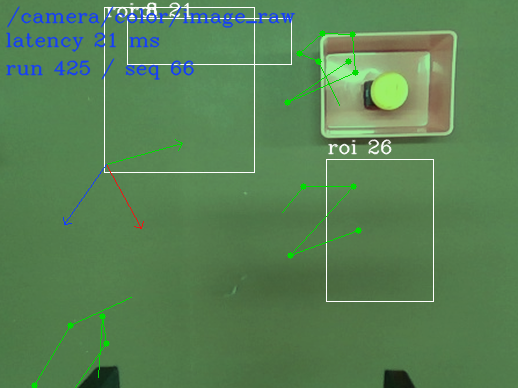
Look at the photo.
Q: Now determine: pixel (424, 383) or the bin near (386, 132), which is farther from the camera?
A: Pixel (424, 383)
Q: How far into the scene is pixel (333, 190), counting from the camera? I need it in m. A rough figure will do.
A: Approximately 0.57 m
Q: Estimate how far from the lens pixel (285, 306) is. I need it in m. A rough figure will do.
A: Approximately 0.60 m
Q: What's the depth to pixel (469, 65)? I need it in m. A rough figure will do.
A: Approximately 0.54 m
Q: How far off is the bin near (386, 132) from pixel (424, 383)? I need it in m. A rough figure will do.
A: Approximately 0.36 m
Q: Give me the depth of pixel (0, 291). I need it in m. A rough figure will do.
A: Approximately 0.64 m
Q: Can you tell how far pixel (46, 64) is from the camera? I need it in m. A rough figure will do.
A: Approximately 0.58 m
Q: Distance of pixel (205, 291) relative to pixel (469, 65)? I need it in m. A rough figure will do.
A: Approximately 0.44 m
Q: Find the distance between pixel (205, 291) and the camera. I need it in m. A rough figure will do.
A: Approximately 0.61 m
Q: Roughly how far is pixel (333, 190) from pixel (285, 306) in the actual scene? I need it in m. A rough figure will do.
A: Approximately 0.17 m
